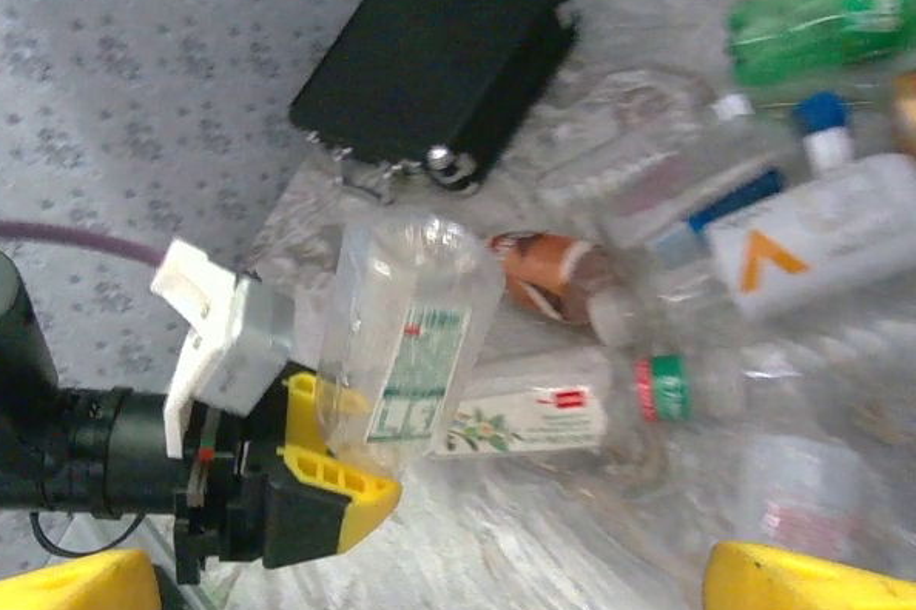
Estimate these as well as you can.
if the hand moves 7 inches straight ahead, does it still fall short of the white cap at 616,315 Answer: yes
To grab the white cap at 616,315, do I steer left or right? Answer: right
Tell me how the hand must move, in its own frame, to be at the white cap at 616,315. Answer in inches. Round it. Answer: 5 inches right, 3 inches down, 12 inches forward
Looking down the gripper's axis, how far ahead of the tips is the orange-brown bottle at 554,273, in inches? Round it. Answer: 13 inches
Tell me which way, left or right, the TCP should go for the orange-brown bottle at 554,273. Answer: right
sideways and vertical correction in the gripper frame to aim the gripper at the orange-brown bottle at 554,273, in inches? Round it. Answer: 3 inches right, 2 inches down
